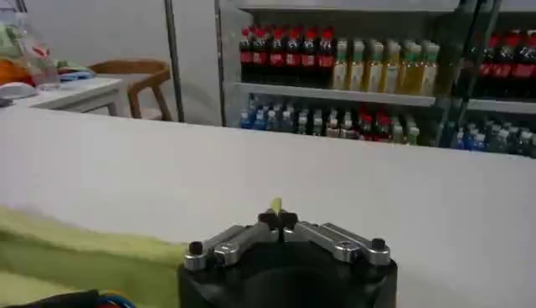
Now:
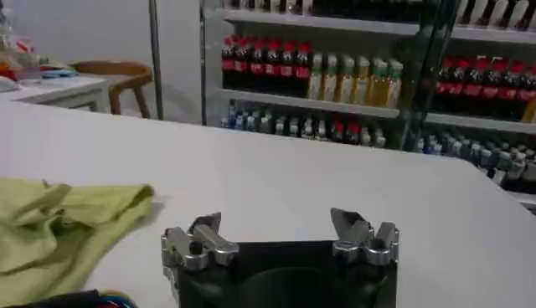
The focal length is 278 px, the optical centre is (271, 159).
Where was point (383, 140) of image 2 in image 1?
[416, 130]
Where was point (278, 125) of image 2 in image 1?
[301, 119]
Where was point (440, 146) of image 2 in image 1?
[482, 136]
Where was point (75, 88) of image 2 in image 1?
[93, 90]
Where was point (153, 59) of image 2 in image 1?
[171, 56]
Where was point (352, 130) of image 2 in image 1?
[381, 122]
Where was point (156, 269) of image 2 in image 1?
out of view
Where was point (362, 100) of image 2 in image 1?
[392, 88]
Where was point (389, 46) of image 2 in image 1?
[423, 26]
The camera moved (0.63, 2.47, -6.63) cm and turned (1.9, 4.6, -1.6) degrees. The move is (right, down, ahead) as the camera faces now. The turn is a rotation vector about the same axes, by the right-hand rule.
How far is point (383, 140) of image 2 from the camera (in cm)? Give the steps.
Same point in image 1: (416, 130)
Lens distortion: small
Without the rotation = (416, 130) rotated by (-1.9, -4.6, 1.6) degrees = (389, 144)
Shift in x = 389 − 383 = 6 px, too small to triangulate
Depth ≈ 133.1 cm
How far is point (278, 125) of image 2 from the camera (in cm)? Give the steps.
Same point in image 1: (301, 119)
Lens distortion: small
Without the rotation = (301, 119) rotated by (-1.9, -4.6, 1.6) degrees = (279, 129)
Shift in y = 129 − 125 = 4 px, too small to triangulate
Depth ≈ 141.0 cm
